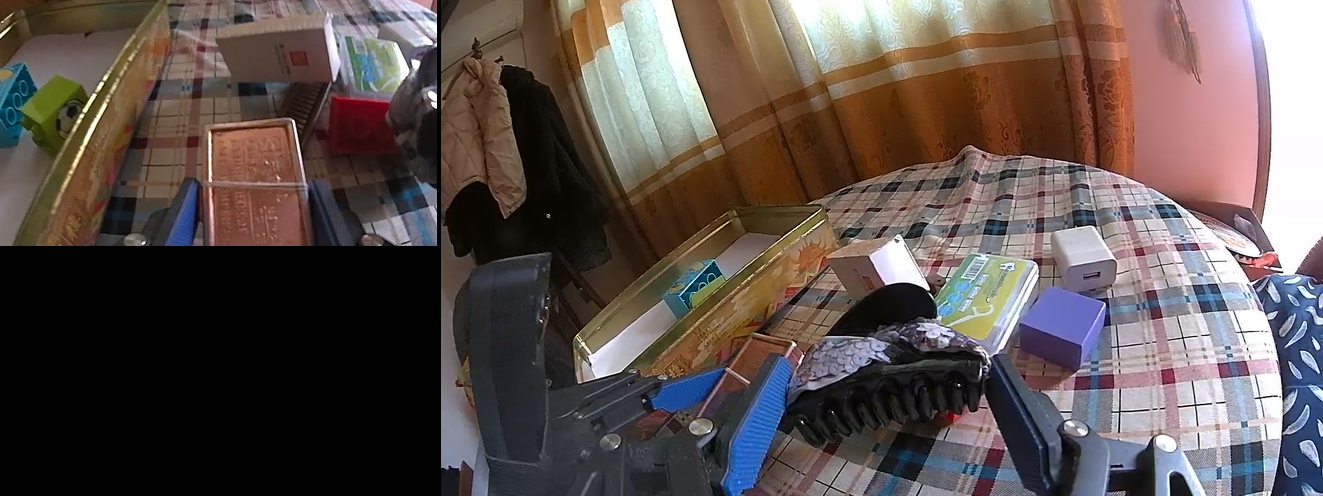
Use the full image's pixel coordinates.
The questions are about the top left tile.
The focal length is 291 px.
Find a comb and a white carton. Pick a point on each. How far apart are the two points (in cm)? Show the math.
Comb: at (304, 106), depth ≈ 18.2 cm
White carton: at (276, 53), depth ≈ 18.7 cm
Difference in the image plane ≈ 3.9 cm
Depth difference = 18.7 − 18.2 = 0.5 cm
Distance = √(difference in the image plane² + depth difference²) = √(3.9² + 0.5²) = 3.9 cm
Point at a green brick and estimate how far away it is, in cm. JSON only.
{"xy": [56, 113], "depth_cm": 14.1}
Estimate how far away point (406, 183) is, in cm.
15.5
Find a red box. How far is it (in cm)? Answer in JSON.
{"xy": [361, 130], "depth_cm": 15.8}
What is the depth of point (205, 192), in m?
0.11
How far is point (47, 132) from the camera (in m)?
0.14
